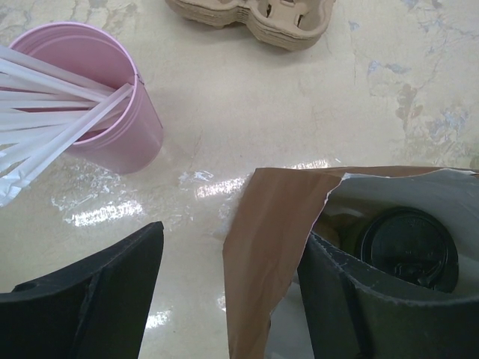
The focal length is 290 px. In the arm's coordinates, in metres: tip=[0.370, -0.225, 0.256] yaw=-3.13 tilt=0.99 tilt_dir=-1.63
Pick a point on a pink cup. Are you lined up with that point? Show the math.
Pink cup: pixel (80, 48)
Going straight down, the gripper lands at: (215, 227)
Error right in the image ≈ -0.131 m
Error up in the image ≈ 0.163 m
Image right, in the arm's axes = (cos(yaw), sin(yaw)) = (cos(-3.13), sin(-3.13)) = (-1.000, -0.012)
Image up, in the arm's axes = (-sin(yaw), cos(yaw)) = (0.012, -1.000)
Move = error right × image right + error up × image up = -0.131 × (-1.000, -0.012) + 0.163 × (0.012, -1.000) = (0.133, -0.161) m
Target = tip + move = (0.370, -0.225) + (0.133, -0.161) = (0.503, -0.386) m
Length of the move = √(0.133² + (-0.161)²) = 0.209 m
Lined up (within 0.02 m)? 0.209 ≥ 0.02, so no
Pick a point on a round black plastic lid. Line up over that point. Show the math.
Round black plastic lid: pixel (405, 242)
Going straight down, the gripper lands at: (215, 227)
Error right in the image ≈ 0.168 m
Error up in the image ≈ -0.013 m
Image right, in the arm's axes = (cos(yaw), sin(yaw)) = (cos(-3.13), sin(-3.13)) = (-1.000, -0.012)
Image up, in the arm's axes = (-sin(yaw), cos(yaw)) = (0.012, -1.000)
Move = error right × image right + error up × image up = 0.168 × (-1.000, -0.012) + (-0.013) × (0.012, -1.000) = (-0.168, 0.011) m
Target = tip + move = (0.370, -0.225) + (-0.168, 0.011) = (0.202, -0.214) m
Length of the move = √((-0.168)² + 0.011²) = 0.168 m
Already lined up (within 0.02 m)? 0.168 ≥ 0.02, so no
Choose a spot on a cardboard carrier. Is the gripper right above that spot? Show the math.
Cardboard carrier: pixel (292, 25)
Going straight down, the gripper lands at: (215, 227)
Error right in the image ≈ 0.087 m
Error up in the image ≈ 0.244 m
Image right, in the arm's axes = (cos(yaw), sin(yaw)) = (cos(-3.13), sin(-3.13)) = (-1.000, -0.012)
Image up, in the arm's axes = (-sin(yaw), cos(yaw)) = (0.012, -1.000)
Move = error right × image right + error up × image up = 0.087 × (-1.000, -0.012) + 0.244 × (0.012, -1.000) = (-0.084, -0.245) m
Target = tip + move = (0.370, -0.225) + (-0.084, -0.245) = (0.286, -0.470) m
Length of the move = √((-0.084)² + (-0.245)²) = 0.259 m
Lined up (within 0.02 m)? 0.259 ≥ 0.02, so no
